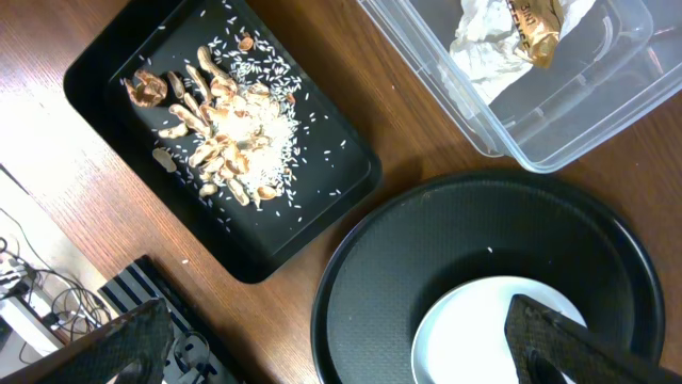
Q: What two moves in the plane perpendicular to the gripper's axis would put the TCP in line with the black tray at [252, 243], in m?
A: left: 0.098 meters, then down: 0.145 meters
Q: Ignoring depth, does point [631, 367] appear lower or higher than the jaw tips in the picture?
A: lower
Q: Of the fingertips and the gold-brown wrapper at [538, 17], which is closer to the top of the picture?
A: the gold-brown wrapper at [538, 17]
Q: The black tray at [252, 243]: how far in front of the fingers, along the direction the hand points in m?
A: 0.246 meters
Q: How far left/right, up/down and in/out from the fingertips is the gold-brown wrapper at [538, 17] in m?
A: right: 0.163 meters, then up: 0.078 meters, then forward: 0.248 meters
